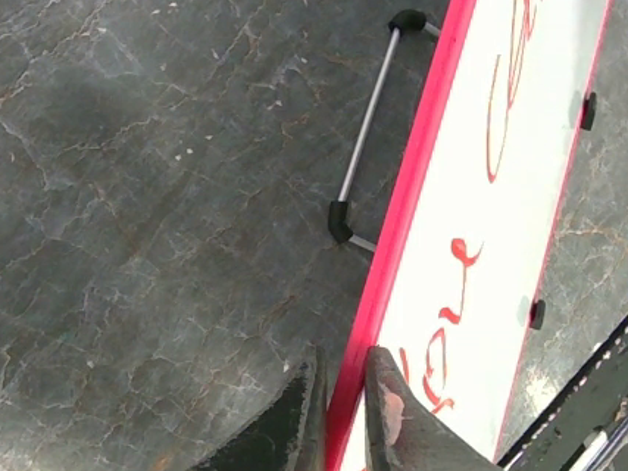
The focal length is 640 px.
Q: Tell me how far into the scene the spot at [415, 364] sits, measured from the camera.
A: I'd estimate 17.9 centimetres.
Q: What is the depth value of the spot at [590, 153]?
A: Estimated at 48.9 centimetres.
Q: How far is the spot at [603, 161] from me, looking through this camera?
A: The spot at [603, 161] sits about 49.4 centimetres away.
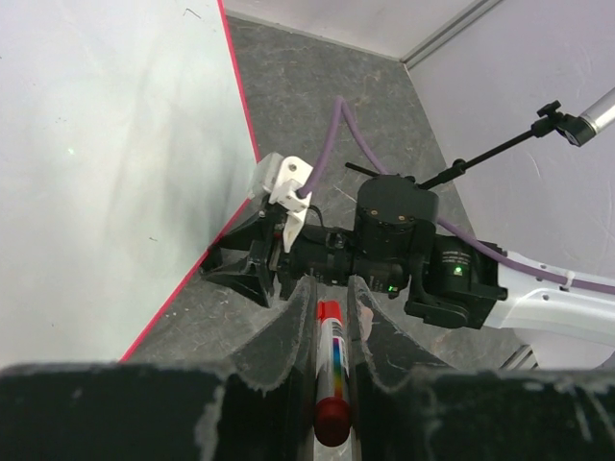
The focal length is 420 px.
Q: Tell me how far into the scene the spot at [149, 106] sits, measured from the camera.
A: I'd estimate 34.6 centimetres.
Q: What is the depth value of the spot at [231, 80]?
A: Estimated at 43.6 centimetres.
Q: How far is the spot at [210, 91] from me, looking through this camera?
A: The spot at [210, 91] sits about 41.0 centimetres away.
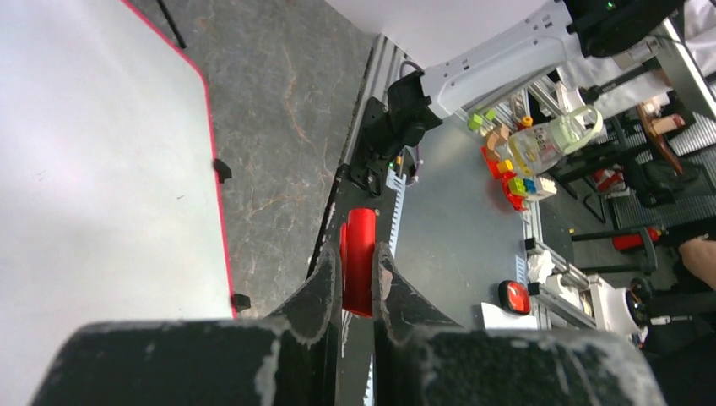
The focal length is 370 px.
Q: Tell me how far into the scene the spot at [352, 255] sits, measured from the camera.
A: I'd estimate 13.0 centimetres.
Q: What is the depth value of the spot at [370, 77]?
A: Estimated at 71.5 centimetres.
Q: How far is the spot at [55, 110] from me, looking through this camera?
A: The spot at [55, 110] sits about 23.3 centimetres away.
